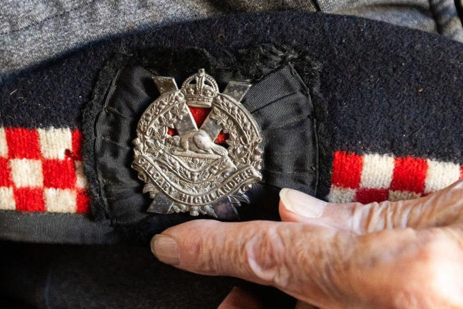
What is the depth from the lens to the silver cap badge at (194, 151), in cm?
43.0
